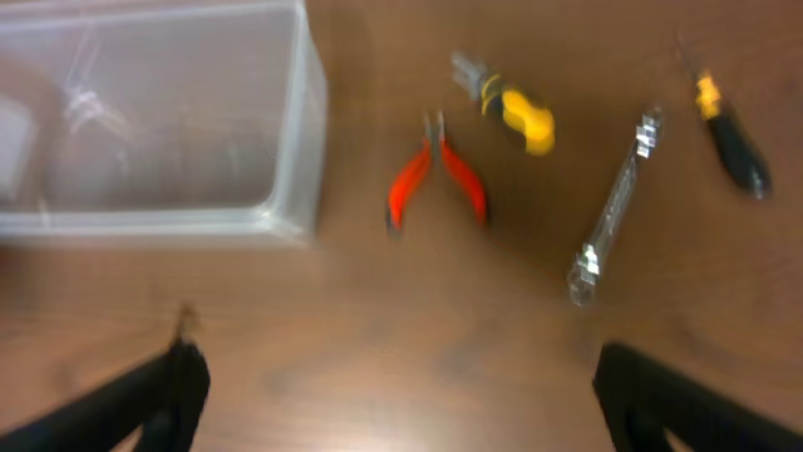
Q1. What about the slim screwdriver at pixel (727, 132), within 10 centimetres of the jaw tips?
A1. No.

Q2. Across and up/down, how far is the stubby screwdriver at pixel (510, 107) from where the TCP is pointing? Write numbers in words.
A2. Right nine centimetres / up two centimetres.

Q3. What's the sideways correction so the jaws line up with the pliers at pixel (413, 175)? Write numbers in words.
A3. Right one centimetre.

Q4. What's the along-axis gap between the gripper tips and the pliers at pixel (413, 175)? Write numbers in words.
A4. Twenty-seven centimetres.

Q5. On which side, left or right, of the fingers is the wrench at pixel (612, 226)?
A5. Right.

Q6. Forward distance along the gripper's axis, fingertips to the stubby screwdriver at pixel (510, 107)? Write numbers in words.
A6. Twenty-seven centimetres.

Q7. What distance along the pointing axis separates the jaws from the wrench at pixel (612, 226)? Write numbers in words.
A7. Twenty-two centimetres.

